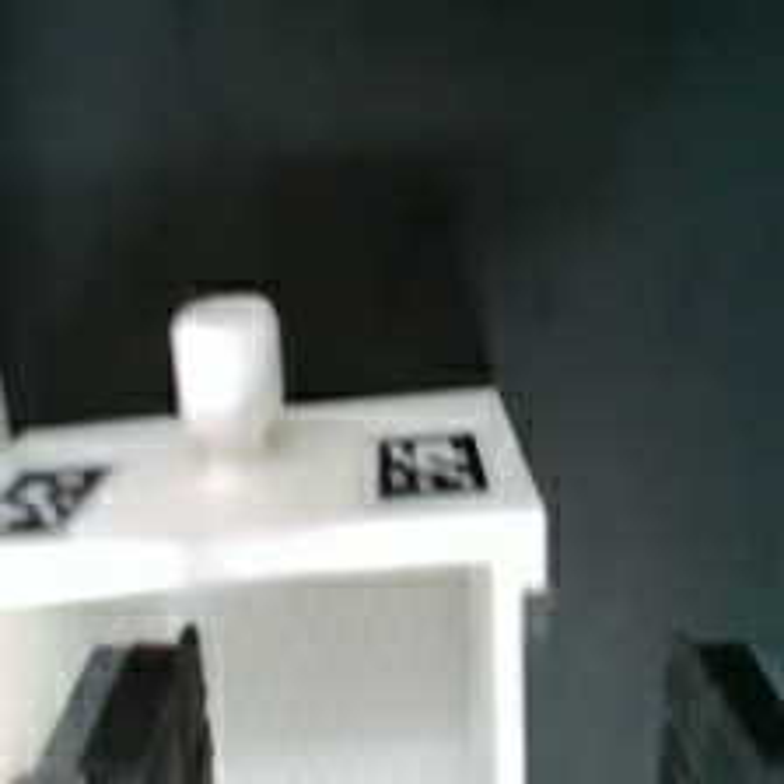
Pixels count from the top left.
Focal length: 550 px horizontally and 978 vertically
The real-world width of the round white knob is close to 1.9 centimetres.
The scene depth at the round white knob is 9.9 centimetres.
